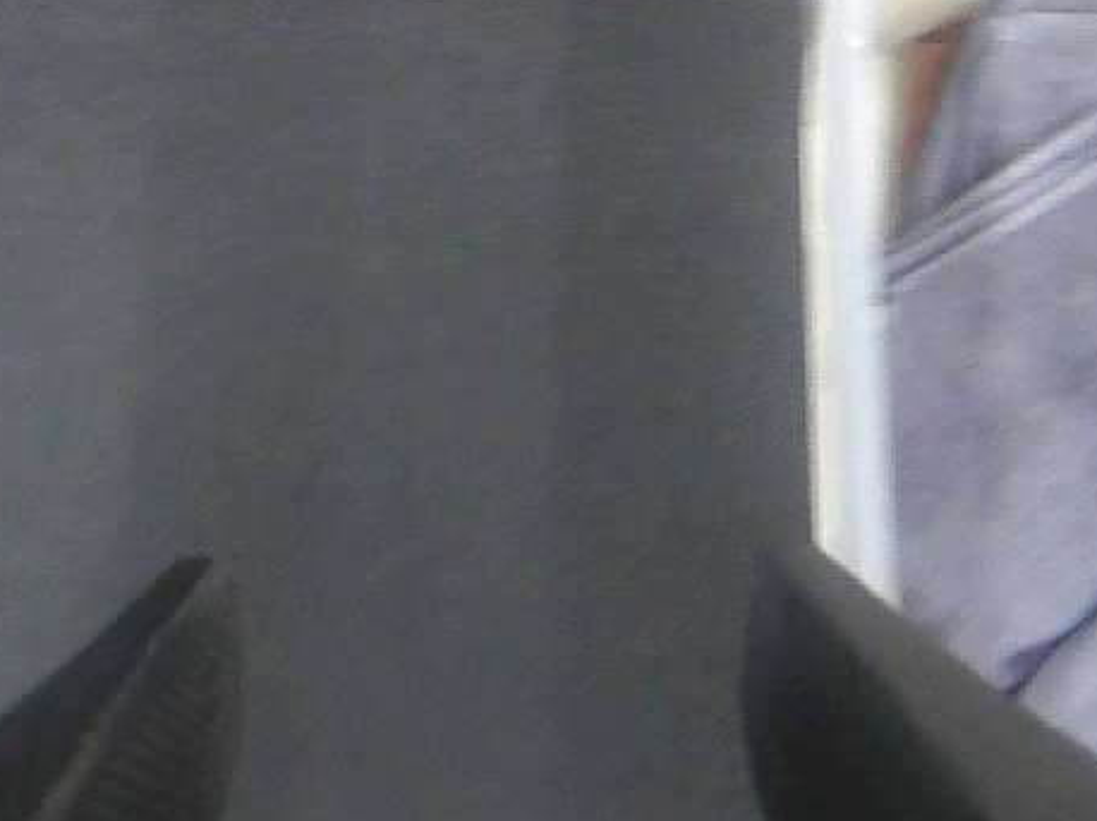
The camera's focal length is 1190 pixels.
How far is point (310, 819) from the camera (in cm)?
41.9
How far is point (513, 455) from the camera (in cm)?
42.8
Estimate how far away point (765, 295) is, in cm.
42.1
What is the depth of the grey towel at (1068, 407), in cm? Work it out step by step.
Actual size: about 16.3 cm
Edge pixels: (1068, 128), (1068, 633)
Size in pixels = 633 - 128 = 505 px
Distance = focal length * actual size / size in pixels = 1190 * 16.3 / 505 = 38.4 cm
